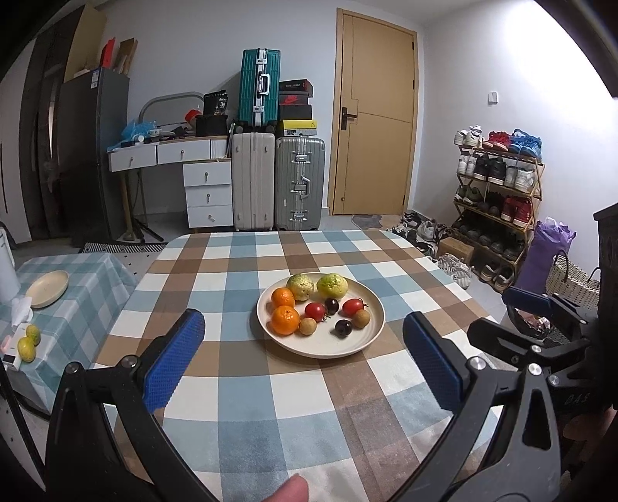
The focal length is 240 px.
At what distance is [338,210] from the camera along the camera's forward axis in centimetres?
282.4

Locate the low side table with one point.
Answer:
[77, 309]

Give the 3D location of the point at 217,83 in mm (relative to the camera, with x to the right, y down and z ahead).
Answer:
(-870, -1617, 1913)

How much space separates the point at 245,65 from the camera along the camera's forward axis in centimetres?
142.0

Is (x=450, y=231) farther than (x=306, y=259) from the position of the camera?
Yes

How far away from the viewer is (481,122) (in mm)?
1635

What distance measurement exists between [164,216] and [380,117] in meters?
2.723

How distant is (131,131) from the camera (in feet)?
5.182

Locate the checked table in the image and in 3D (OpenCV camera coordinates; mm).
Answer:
[239, 386], at (-85, 192, 268)

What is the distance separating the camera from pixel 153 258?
155.8 centimetres

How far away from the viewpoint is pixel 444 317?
15.94 inches

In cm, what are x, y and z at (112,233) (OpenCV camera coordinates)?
(-183.3, -8.9, 175.1)

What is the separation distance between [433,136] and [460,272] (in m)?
1.945

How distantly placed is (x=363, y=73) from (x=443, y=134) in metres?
1.190

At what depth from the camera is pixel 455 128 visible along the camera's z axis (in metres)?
2.029

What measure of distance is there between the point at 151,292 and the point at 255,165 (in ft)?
4.800

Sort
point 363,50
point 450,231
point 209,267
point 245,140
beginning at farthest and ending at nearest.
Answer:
point 363,50, point 450,231, point 245,140, point 209,267

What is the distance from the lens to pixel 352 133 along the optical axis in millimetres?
2470

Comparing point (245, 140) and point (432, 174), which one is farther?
point (432, 174)
